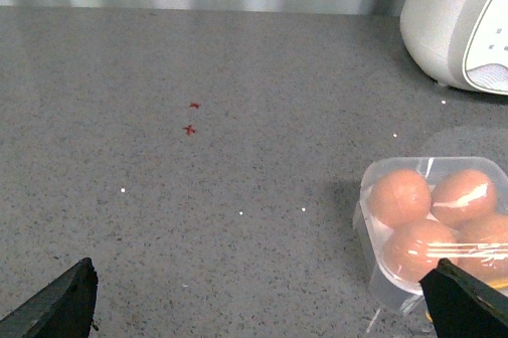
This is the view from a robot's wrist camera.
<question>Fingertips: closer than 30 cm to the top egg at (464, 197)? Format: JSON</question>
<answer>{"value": true}</answer>
